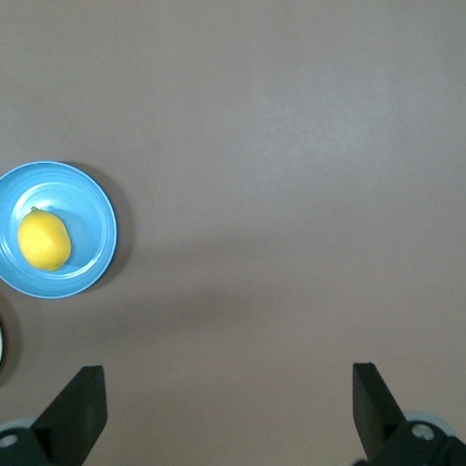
If you swept your gaze across the photo from one side edge to the other, which edge, right or left, should you start from to reach the blue plate at x=53, y=187 as early as possible?
Answer: left
Is the arm more likely to bump nearby things while moving the blue plate at x=53, y=187 than while moving the lemon at x=43, y=239?
Answer: yes
Would a positive result for the width of the blue plate at x=53, y=187 minus the width of the lemon at x=43, y=239 indicate a calculation mistake?
Answer: no
